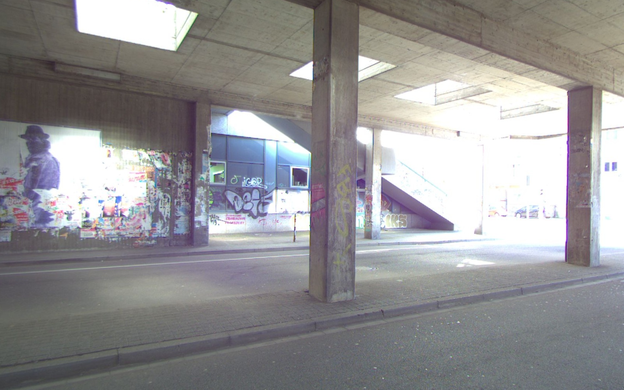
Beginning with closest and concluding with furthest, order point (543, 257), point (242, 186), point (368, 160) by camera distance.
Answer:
point (543, 257) < point (368, 160) < point (242, 186)

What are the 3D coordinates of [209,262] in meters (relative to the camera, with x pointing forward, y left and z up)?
(9.29, 2.44, -1.55)

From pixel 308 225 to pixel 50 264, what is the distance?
22.1 ft

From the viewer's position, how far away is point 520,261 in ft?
28.7

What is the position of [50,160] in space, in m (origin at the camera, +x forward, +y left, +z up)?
(10.71, 7.07, 0.89)

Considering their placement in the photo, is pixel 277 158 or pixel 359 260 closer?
pixel 359 260

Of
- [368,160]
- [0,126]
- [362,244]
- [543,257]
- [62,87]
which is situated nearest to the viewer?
[543,257]

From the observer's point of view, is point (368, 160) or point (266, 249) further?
point (368, 160)

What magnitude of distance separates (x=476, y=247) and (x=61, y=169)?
42.0 ft

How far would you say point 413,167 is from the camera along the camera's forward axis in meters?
21.9

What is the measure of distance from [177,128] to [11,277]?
6.24 metres

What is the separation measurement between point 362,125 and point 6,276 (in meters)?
12.4

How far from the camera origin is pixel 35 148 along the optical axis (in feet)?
34.7

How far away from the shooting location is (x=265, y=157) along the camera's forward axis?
688 inches

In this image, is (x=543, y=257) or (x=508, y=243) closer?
(x=543, y=257)

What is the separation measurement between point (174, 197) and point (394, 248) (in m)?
7.17

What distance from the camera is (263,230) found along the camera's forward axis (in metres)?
17.0

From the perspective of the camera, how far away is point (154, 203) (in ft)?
39.3

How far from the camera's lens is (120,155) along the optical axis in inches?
454

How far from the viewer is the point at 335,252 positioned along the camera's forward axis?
524 cm

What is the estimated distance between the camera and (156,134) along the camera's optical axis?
12.0 m

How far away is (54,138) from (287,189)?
9372 millimetres

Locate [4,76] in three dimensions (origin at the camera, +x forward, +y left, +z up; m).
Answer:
(10.30, 7.91, 2.94)
